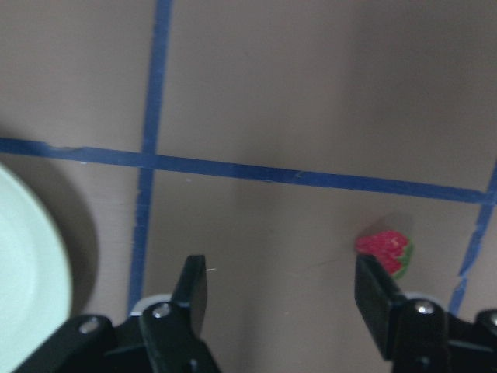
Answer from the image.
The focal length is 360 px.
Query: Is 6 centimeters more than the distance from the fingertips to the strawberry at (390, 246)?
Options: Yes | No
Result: No
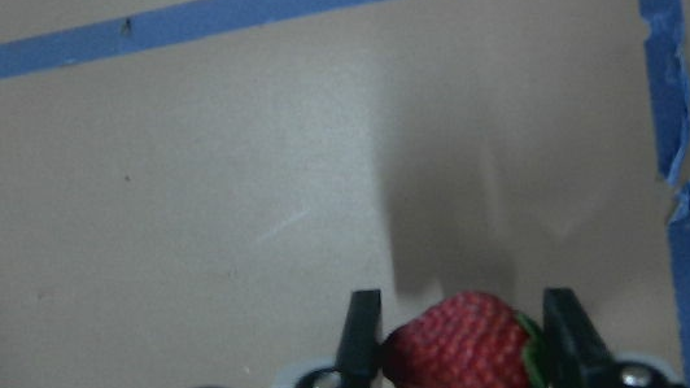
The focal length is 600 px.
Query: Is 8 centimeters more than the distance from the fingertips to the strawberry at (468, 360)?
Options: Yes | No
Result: Yes
